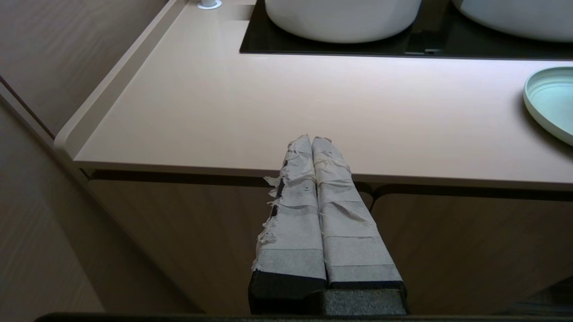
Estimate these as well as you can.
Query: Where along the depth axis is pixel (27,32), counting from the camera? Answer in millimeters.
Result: 342 mm, roughly.
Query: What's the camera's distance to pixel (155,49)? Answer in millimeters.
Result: I'd estimate 527 mm.
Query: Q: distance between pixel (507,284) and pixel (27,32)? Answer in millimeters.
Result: Around 884 mm.
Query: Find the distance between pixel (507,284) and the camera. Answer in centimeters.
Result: It's about 57.3 cm away.
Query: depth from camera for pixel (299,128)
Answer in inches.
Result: I'd say 15.5 in.
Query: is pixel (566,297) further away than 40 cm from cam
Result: yep
